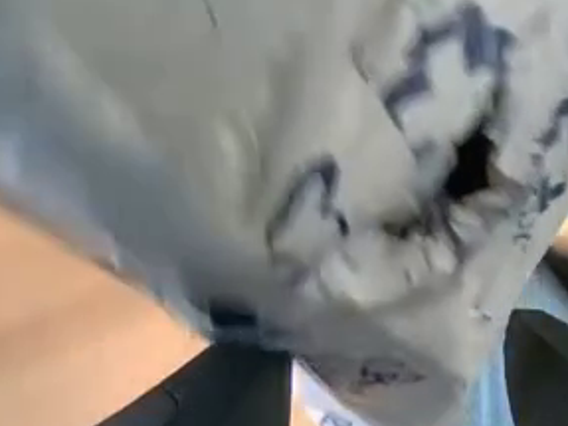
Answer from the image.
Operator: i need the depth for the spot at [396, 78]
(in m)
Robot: Roughly 0.084 m from the viewpoint.
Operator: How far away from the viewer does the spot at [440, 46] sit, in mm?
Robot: Estimated at 85 mm.
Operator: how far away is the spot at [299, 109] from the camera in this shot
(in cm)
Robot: The depth is 7.9 cm.
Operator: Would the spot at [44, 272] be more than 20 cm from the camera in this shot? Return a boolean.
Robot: True
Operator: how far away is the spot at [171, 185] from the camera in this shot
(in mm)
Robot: 75 mm.
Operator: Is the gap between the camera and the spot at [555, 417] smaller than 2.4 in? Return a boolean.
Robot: False
